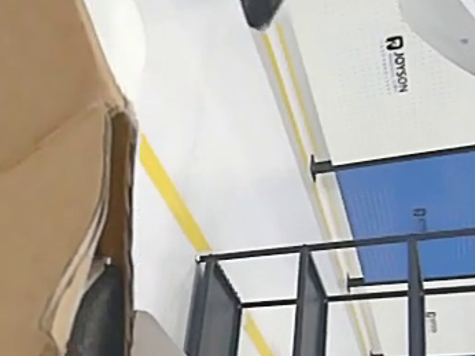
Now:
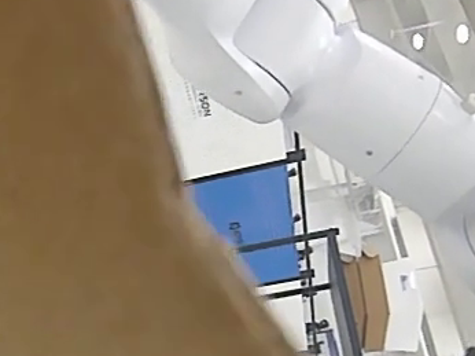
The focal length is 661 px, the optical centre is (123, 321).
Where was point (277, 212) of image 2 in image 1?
[471, 201]
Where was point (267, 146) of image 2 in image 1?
[468, 126]
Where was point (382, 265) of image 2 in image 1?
out of view
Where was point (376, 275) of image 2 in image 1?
out of view
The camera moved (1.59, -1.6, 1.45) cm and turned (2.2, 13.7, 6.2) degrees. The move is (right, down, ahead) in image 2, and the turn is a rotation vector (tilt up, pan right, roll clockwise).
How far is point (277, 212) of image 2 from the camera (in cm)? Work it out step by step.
In image 1: (471, 201)
Lens distortion: too large to triangulate
Estimated depth ≈ 417.6 cm
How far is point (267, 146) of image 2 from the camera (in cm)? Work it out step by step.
In image 1: (468, 126)
Lens distortion: too large to triangulate
Estimated depth ≈ 405.3 cm
